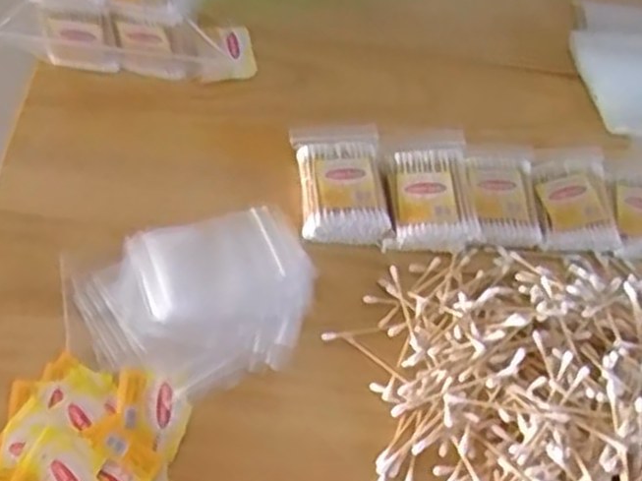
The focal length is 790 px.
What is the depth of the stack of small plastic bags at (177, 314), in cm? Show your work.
Edge pixels: (89, 342), (312, 262)
Real size ≈ 15.9 cm
Size in the image = sqrt((312 - 89)^2 + (342 - 262)^2) = 237 px
Depth = focal length * real size / size in the image = 790 * 15.9 / 237 = 53.0 cm
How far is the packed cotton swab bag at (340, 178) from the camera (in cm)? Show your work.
Edge pixels: (340, 126), (340, 244)
Real size ≈ 8.6 cm
Size in the image = 244 - 126 = 118 px
Depth = focal length * real size / size in the image = 790 * 8.6 / 118 = 57.6 cm
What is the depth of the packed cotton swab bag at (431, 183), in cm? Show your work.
Edge pixels: (431, 130), (431, 251)
Real size ≈ 8.9 cm
Size in the image = 251 - 130 = 121 px
Depth = focal length * real size / size in the image = 790 * 8.9 / 121 = 58.1 cm
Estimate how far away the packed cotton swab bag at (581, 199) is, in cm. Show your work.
Edge pixels: (577, 148), (577, 251)
Real size ≈ 7.8 cm
Size in the image = 251 - 148 = 103 px
Depth = focal length * real size / size in the image = 790 * 7.8 / 103 = 59.8 cm
